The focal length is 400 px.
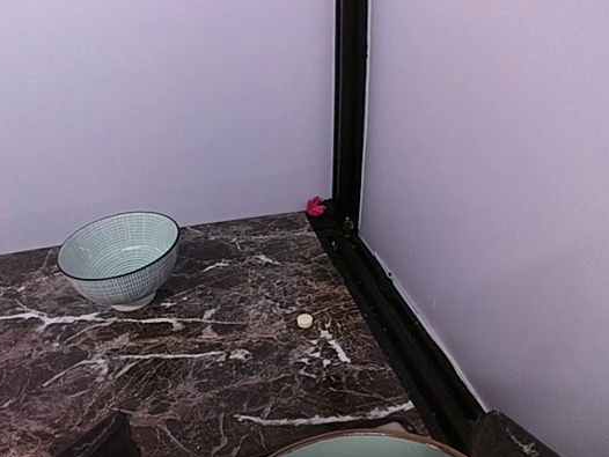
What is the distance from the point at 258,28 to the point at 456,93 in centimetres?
24.6

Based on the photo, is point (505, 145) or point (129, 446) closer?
point (129, 446)

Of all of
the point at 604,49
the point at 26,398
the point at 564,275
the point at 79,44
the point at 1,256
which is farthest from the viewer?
the point at 1,256

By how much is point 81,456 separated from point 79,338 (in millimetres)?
271

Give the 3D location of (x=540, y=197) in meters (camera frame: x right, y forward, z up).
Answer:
(0.146, 0.215, 0.020)

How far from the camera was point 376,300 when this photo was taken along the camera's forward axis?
0.362 meters

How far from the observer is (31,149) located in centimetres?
39.0

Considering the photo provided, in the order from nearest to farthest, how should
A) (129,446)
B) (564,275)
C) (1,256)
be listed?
1. (129,446)
2. (564,275)
3. (1,256)

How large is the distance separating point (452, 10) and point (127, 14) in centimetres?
32.8

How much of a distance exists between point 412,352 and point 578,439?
0.154 meters

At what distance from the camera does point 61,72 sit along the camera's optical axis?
36.6 centimetres

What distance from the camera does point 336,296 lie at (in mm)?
346

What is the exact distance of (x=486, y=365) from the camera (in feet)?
0.917

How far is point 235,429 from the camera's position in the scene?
0.740 feet

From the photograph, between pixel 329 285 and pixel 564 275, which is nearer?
pixel 564 275

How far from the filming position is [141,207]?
0.466m

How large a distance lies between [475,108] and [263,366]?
0.804ft

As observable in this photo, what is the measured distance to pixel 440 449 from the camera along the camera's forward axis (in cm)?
14.0

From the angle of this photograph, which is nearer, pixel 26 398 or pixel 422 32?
pixel 26 398

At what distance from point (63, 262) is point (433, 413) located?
0.317m

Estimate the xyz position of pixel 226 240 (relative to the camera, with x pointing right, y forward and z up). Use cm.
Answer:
(-8.7, 43.5, -1.3)

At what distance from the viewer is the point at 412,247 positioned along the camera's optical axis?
39.1 centimetres

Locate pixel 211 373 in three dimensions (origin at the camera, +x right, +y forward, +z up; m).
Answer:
(-0.067, 0.268, -0.104)
